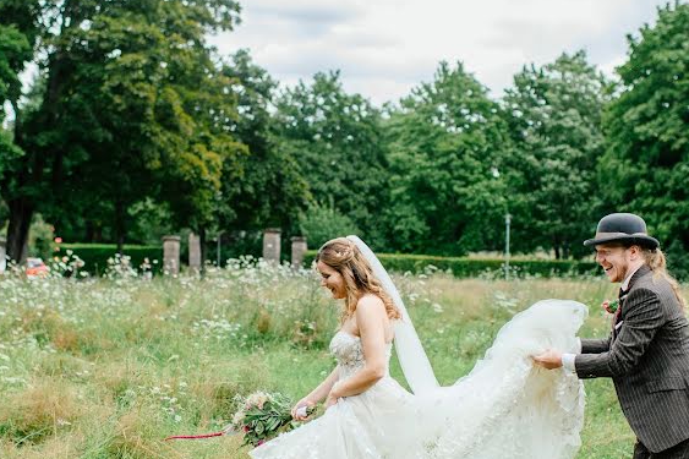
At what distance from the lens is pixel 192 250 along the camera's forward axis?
33744 millimetres

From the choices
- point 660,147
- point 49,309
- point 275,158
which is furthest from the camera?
point 275,158

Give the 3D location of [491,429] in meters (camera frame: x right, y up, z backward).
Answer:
(0.86, -1.16, -4.64)

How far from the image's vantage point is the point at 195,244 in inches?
1341

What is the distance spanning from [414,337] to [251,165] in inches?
1343

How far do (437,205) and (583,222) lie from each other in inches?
329

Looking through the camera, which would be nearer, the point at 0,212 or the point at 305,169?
the point at 305,169

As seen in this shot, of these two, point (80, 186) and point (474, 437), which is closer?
point (474, 437)

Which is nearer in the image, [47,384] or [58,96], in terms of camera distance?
[47,384]

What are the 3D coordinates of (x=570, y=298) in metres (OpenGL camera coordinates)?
(3.74, -1.13, -13.20)

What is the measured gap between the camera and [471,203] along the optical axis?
1720 inches

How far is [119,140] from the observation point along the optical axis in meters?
26.8

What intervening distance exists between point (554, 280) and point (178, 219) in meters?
18.9

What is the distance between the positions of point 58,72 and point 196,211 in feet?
22.3

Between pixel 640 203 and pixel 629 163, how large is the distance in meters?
1.75

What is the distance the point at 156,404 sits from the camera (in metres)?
7.01

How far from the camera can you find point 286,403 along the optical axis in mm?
5447

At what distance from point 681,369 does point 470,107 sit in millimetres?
44122

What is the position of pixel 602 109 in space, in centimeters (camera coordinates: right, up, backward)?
(1399, 647, -4384)

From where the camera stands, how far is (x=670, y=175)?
105 ft

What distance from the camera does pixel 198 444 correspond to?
6.40 m

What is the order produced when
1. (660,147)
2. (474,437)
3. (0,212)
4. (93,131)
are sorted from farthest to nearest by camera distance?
(0,212)
(660,147)
(93,131)
(474,437)

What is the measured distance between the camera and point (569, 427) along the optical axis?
4.70 metres
